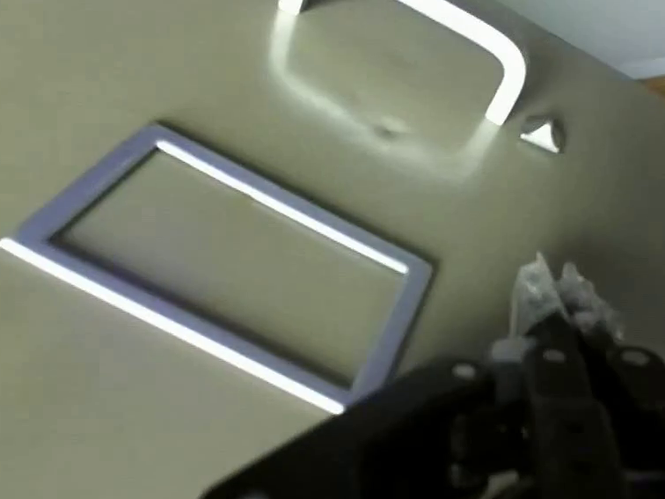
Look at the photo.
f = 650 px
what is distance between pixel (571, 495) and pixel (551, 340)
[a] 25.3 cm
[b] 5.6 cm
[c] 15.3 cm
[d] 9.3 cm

b

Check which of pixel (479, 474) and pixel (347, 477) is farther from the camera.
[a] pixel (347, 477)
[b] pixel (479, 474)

b

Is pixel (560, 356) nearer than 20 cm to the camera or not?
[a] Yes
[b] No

a

